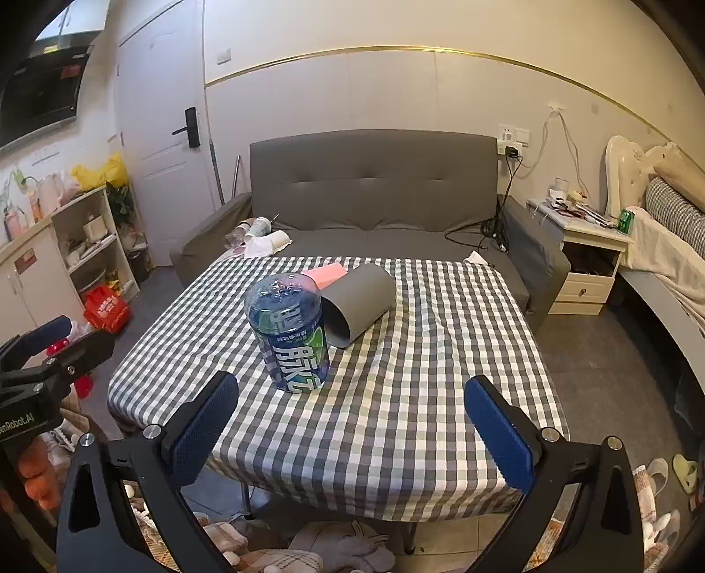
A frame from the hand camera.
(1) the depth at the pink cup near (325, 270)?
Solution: About 37.3 cm from the camera.
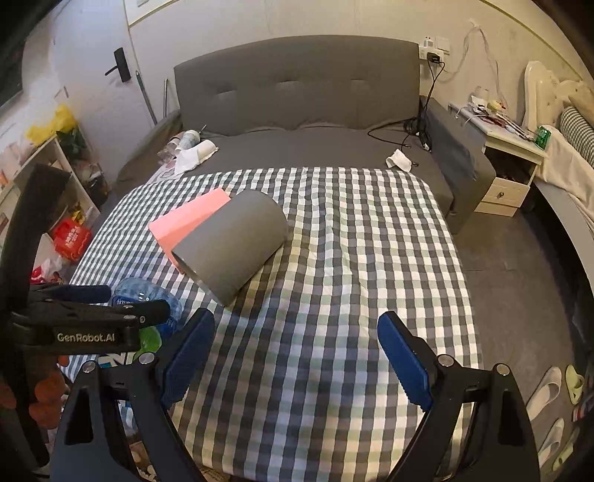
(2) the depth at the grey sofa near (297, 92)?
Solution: About 82.6 cm from the camera.
